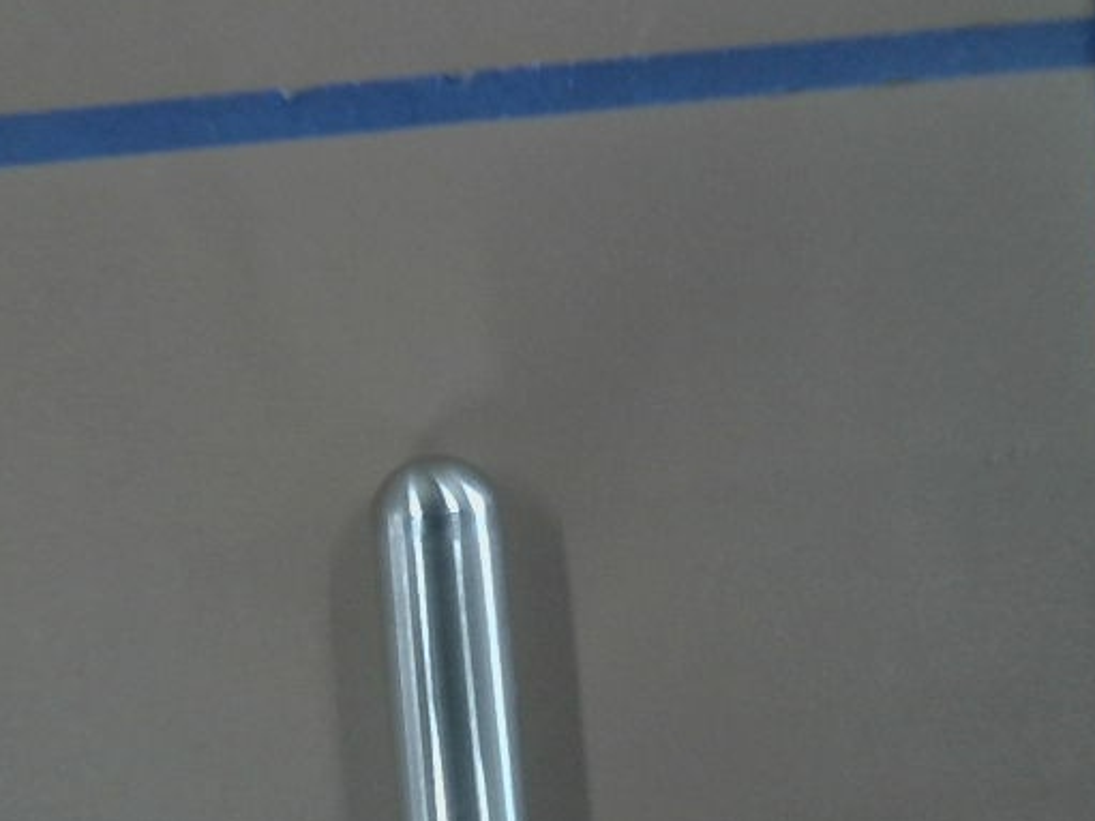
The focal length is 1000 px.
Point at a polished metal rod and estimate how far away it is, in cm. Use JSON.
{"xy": [436, 509], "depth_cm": 19.2}
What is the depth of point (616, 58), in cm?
19.3
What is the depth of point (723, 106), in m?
0.195
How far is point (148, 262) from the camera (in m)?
0.190
